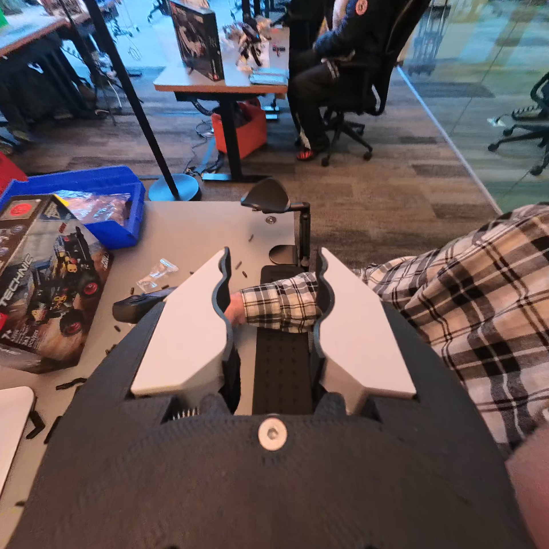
Camera distance of the point at (50, 130), in m?

about 2.37 m

How much farther than the point at (216, 190) is the point at (76, 105) from the camera, in m?

about 0.61 m

checking depth order, the point at (345, 29) or the point at (96, 358) nearer the camera?

the point at (96, 358)

What's the z-distance of the point at (135, 155) from the camera, in m?

about 2.13 m

